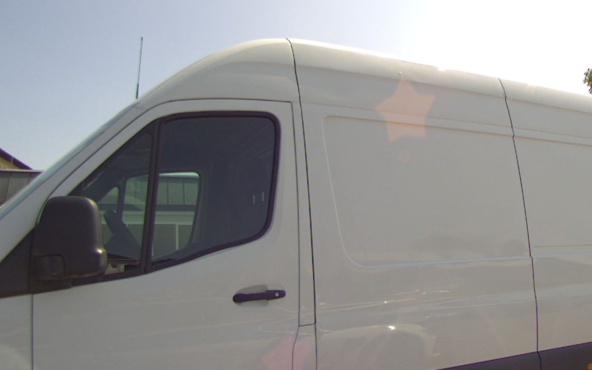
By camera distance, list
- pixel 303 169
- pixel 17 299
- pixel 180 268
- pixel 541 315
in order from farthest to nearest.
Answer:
pixel 541 315 > pixel 303 169 > pixel 180 268 > pixel 17 299

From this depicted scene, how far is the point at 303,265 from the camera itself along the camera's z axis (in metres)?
2.46

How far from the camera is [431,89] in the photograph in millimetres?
3102

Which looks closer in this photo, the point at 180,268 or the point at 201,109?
the point at 180,268

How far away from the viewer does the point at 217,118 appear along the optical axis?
249cm

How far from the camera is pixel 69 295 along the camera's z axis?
198cm

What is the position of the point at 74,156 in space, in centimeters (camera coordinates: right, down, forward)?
(-98, -12, 247)

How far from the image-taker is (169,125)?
2.41 m

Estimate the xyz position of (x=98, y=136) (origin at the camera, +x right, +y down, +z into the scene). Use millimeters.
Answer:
(-890, -209, 2517)

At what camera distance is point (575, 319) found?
10.2 feet

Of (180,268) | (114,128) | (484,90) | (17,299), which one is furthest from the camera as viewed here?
(484,90)

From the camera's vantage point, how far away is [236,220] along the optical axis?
8.29ft

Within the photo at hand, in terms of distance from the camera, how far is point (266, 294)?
93.6 inches

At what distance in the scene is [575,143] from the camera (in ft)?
11.5

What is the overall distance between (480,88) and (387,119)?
32.3 inches

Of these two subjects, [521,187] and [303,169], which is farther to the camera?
[521,187]

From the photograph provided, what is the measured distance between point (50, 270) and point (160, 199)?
0.61 metres

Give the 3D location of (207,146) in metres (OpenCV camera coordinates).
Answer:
(-0.42, -0.17, 2.56)

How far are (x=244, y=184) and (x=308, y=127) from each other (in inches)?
17.4

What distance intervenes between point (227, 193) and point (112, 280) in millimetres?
600

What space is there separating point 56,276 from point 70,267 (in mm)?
56

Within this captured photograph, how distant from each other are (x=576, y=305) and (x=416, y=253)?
4.40 ft
